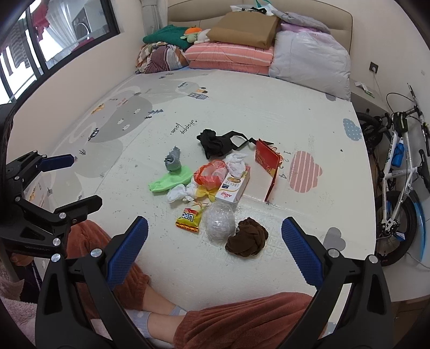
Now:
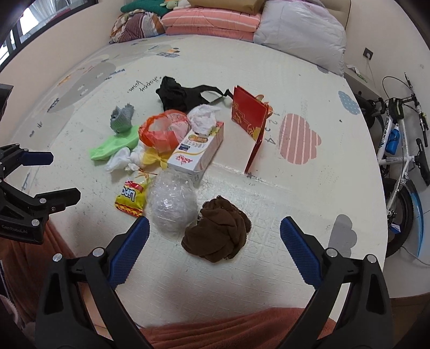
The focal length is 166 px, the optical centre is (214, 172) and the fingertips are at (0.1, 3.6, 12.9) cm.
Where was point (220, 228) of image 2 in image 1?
[249, 236]
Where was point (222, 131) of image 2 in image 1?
[249, 173]
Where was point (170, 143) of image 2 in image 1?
[216, 183]
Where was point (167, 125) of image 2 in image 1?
[212, 170]
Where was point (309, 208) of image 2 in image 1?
[308, 224]
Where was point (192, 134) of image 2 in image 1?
[229, 176]
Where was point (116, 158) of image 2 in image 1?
[175, 192]
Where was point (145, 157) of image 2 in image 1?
[198, 192]
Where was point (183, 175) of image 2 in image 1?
[227, 205]
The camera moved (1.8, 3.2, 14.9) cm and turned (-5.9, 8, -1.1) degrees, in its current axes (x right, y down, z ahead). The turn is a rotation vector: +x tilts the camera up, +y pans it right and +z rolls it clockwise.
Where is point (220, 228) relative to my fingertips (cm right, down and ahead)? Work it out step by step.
Match in image 1: (249, 236)
Lens distortion: too large to triangulate
Depth by eye ≈ 18.5 cm
Right of the camera ≈ 0.7 cm
Down from the camera ≈ 6.5 cm
From the fingertips = (right, down, depth) - fingertips = (0.7, 6.5, 18.5) - (0.1, 3.6, 12.9) = (0.6, 2.9, 5.6) cm
Between the fingers? no
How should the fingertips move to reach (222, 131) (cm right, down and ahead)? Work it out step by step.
Match in image 1: (249, 173)
Lens distortion: small
With the camera's turn undone = (249, 173) rotated by (5.9, -8, 1.1) degrees = (226, 156)
Disparity in y = 156 - 131 = 25 px
Pixels from centre = 156 - 172 = -16 px
Depth = (focal length * move down - pixels from centre * move ahead) / disparity = (166 * 3.2 - (-16) * 14.9) / 25 = (531.2 - (-238.4)) / 25 = 769.6 / 25 = 30.8 cm
Right of the camera = (x - centre x) * depth / focal length = (222 - 214) * 30.8 / 166 = 1.5 cm
Down from the camera = (y - centre y) * depth / focal length = (131 - 172) * 30.8 / 166 = -7.6 cm
From the fingertips = (right, down, depth) - fingertips = (1.5, -7.6, 30.8) - (0.1, 3.6, 12.9) = (1.4, -11.2, 17.9) cm
Between the fingers? no
